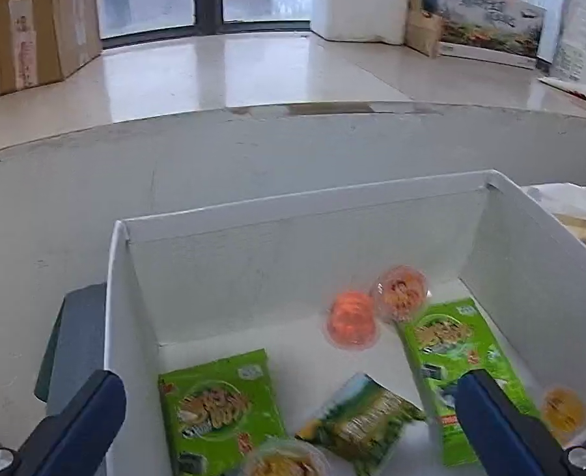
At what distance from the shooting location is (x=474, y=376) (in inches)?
3.89

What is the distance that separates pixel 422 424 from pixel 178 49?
2.206 ft

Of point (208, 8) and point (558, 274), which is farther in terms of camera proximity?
point (208, 8)

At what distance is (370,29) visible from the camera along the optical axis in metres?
0.688

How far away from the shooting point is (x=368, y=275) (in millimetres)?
310

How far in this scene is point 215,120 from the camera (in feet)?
1.175

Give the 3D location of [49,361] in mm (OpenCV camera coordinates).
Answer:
(-319, 157, 437)

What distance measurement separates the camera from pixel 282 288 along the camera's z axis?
11.39 inches

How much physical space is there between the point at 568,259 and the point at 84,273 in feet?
1.511

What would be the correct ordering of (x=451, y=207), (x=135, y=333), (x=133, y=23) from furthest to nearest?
(x=133, y=23), (x=451, y=207), (x=135, y=333)

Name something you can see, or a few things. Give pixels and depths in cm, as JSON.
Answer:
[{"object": "white box", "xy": [549, 275], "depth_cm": 24.9}]

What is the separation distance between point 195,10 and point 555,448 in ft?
3.014

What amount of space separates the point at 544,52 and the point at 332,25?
48.9cm

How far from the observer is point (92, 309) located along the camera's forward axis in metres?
0.326

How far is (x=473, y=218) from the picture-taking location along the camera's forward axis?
12.26 inches

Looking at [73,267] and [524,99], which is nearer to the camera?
[73,267]

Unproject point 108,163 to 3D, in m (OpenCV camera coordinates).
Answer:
(-0.175, -0.072, 0.350)

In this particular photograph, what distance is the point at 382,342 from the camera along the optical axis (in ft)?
0.981
